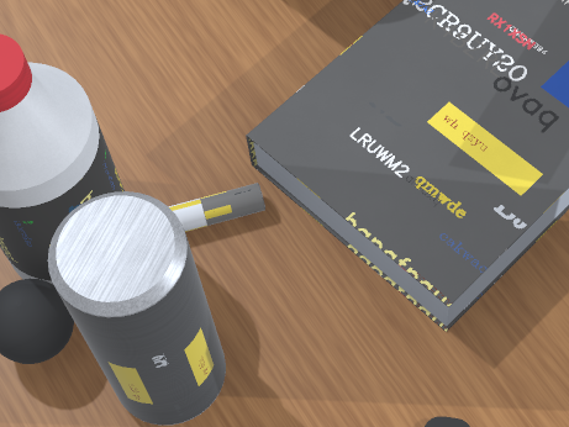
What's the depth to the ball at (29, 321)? Somewhere near 56.6 centimetres.
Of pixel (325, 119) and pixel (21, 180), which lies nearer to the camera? Pixel (21, 180) is nearer the lens.
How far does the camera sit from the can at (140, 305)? 46.2 centimetres.
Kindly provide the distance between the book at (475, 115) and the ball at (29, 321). 23.5 centimetres
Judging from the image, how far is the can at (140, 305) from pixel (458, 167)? Approximately 20.0 centimetres.
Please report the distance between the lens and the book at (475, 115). Somewhere near 60.9 centimetres.
